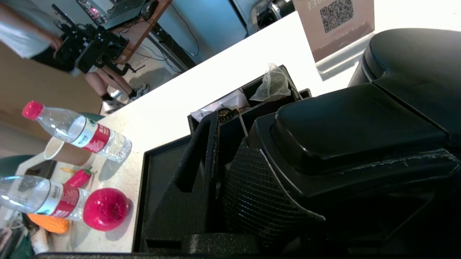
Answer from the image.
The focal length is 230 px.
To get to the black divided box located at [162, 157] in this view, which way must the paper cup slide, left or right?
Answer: right
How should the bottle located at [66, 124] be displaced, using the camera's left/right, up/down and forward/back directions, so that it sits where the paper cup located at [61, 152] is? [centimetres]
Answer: left: 8.5; down: 6.3; forward: 10.4
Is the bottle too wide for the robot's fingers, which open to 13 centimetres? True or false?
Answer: false
